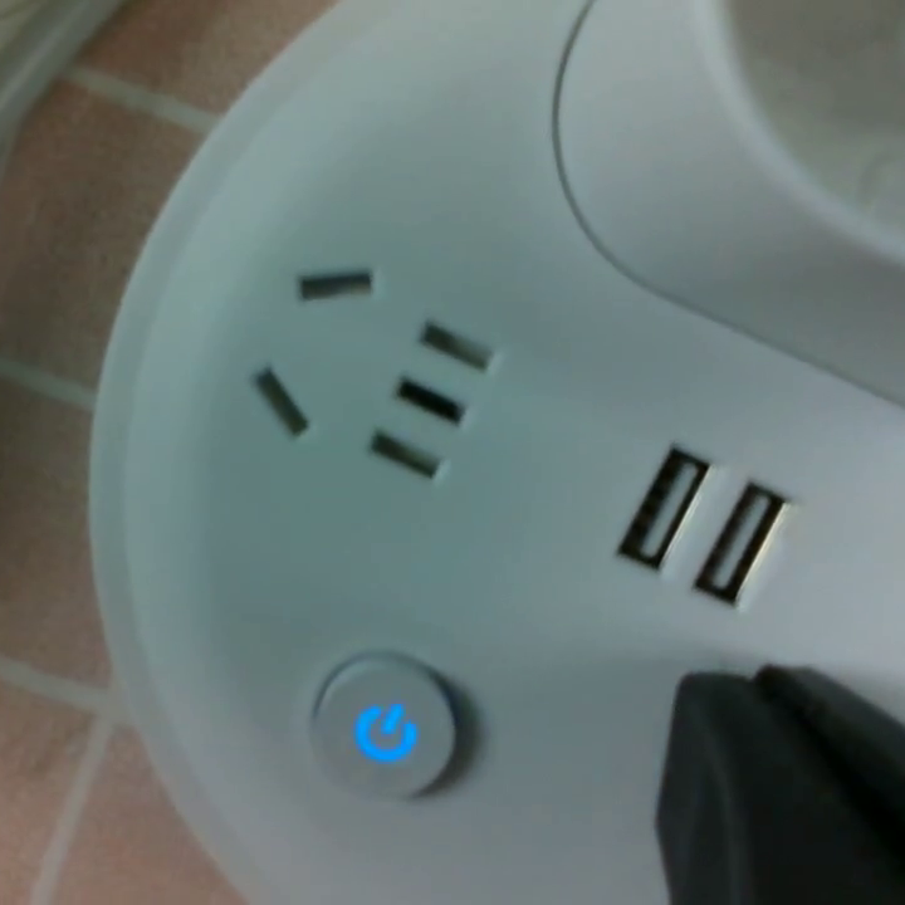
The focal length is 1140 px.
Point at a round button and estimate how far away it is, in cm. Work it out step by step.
Pixel: (386, 720)
Edge pixels: (313, 726), (455, 726)
Apparent span = 455 - 313 = 142 px
True span: about 1.5 cm
Distance from the camera = focal length * true span / apparent span = 1140 * 1.5 / 142 = 12.0 cm
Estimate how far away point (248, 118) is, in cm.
11.8
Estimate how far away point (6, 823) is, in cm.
16.0
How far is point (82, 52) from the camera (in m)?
0.145
